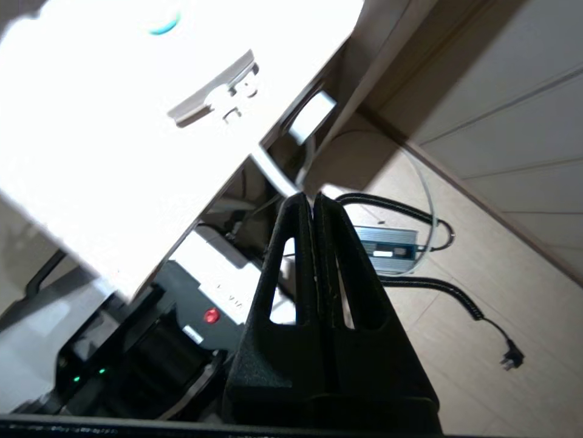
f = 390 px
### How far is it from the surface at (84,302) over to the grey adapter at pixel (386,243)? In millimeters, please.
689

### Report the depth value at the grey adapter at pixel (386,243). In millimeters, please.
991

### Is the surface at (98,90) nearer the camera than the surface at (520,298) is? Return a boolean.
True

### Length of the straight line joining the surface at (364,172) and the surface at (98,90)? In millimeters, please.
869

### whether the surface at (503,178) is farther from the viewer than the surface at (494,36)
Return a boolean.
True

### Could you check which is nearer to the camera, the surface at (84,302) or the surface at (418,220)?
surface at (84,302)

